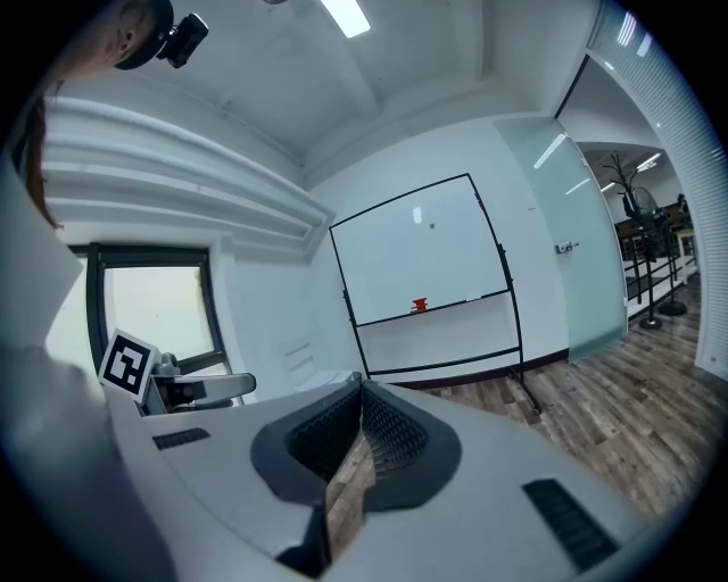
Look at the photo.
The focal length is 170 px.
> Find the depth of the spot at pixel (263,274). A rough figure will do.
144 centimetres, roughly.
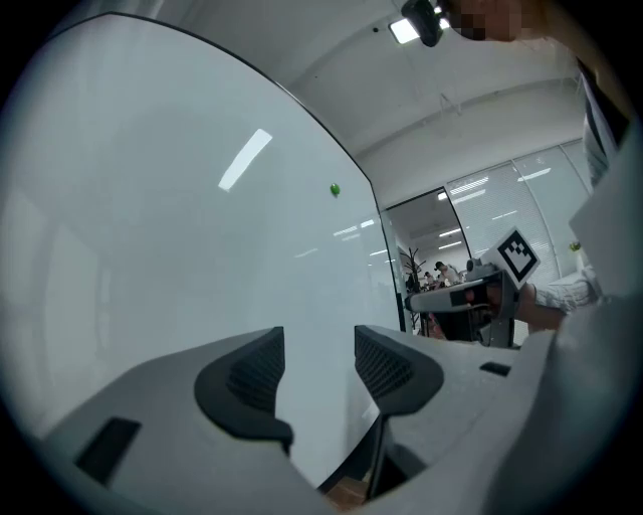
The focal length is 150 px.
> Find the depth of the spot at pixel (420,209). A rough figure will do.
215 centimetres, roughly.
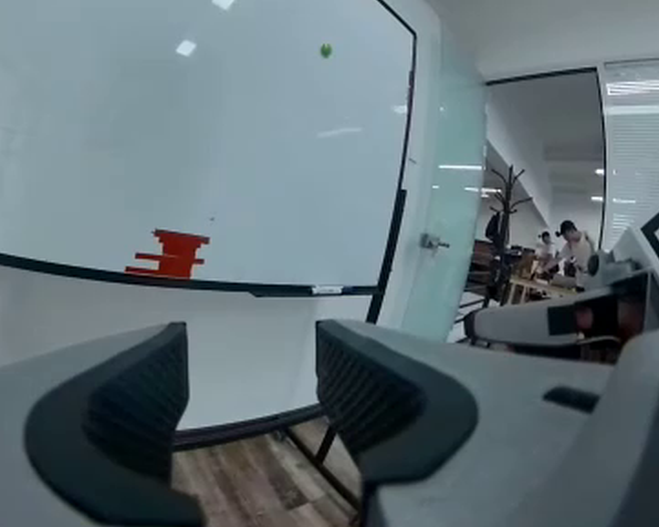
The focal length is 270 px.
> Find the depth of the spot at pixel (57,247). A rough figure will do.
30 centimetres, roughly.
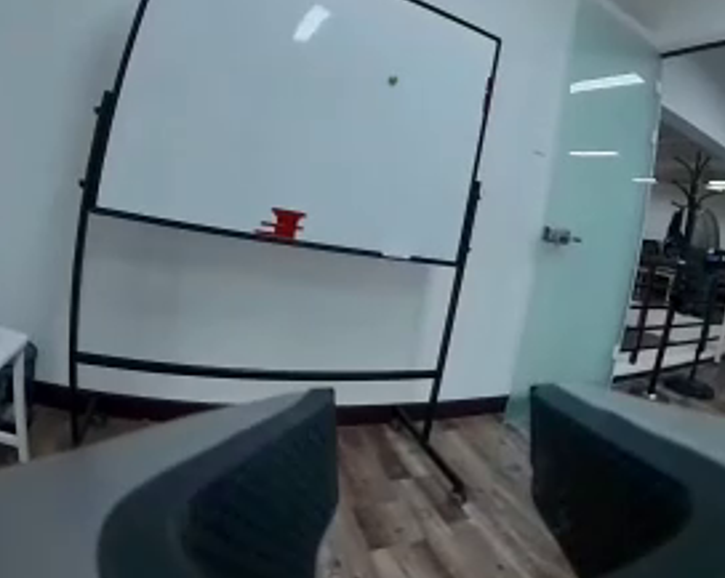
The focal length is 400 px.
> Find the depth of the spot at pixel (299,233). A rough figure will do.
126 centimetres, roughly.
